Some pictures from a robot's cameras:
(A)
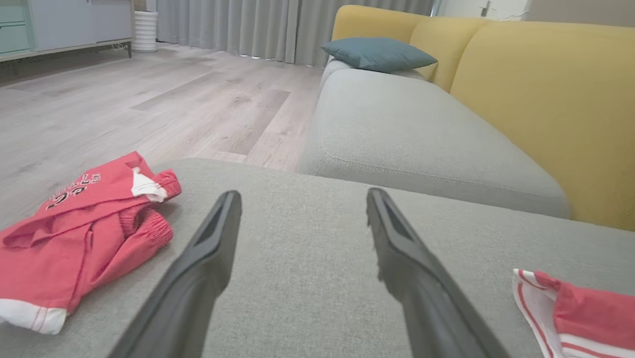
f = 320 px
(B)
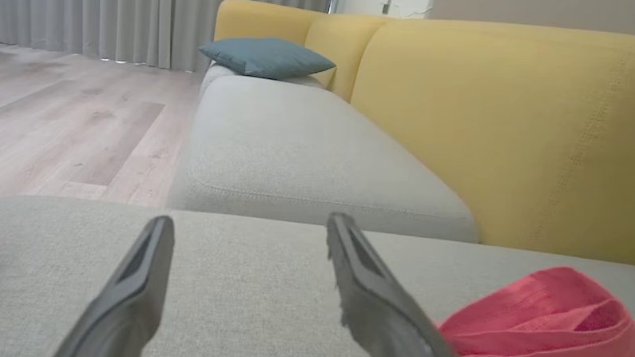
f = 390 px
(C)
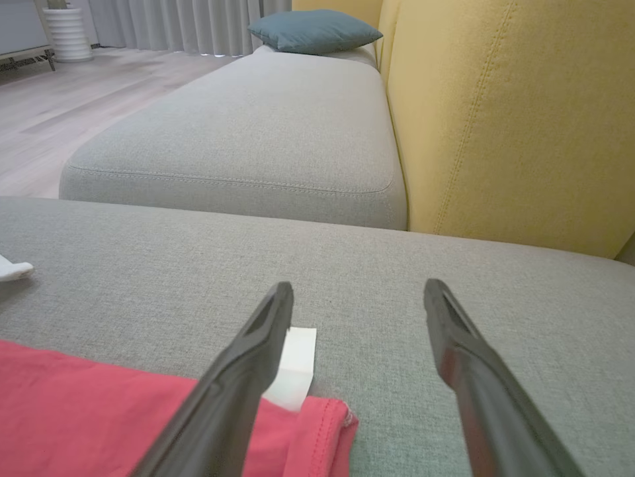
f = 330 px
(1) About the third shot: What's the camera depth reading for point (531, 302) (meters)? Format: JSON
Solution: {"value_m": 0.251}
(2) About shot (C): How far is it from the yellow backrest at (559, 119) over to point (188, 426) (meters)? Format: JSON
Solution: {"value_m": 0.428}
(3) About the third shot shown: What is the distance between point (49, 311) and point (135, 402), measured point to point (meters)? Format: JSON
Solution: {"value_m": 0.109}
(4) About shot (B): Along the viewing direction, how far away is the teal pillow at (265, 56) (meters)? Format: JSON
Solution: {"value_m": 1.679}
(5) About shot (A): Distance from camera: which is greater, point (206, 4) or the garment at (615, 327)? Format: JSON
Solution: {"value": "point (206, 4)"}
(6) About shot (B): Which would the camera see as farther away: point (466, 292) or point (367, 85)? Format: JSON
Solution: {"value": "point (367, 85)"}
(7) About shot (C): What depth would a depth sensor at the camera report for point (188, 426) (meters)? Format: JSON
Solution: {"value_m": 0.061}
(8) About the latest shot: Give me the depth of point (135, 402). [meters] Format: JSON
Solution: {"value_m": 0.169}
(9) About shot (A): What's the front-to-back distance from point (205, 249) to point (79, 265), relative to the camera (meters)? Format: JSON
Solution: {"value_m": 0.165}
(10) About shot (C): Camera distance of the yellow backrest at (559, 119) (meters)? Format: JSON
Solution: {"value_m": 0.333}
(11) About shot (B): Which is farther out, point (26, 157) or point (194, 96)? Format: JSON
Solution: {"value": "point (194, 96)"}
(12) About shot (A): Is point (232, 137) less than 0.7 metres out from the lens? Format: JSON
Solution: {"value": false}
